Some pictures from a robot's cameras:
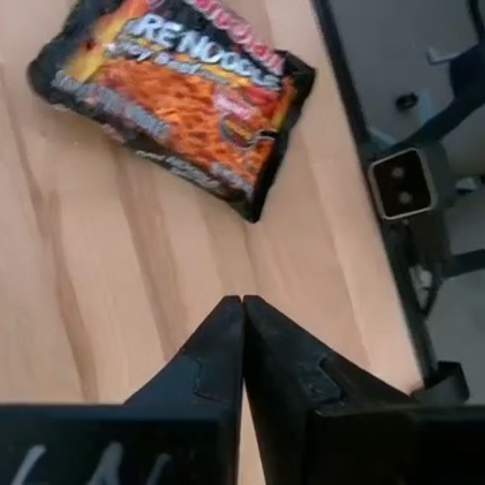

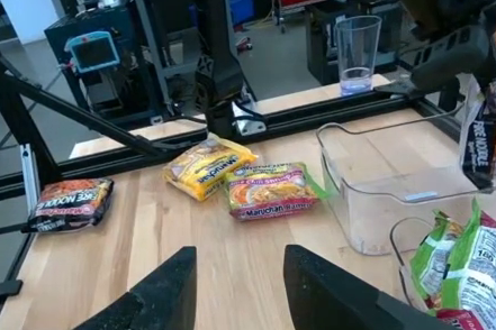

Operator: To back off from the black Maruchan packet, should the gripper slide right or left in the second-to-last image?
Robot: right
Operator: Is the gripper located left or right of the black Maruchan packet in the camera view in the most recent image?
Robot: left
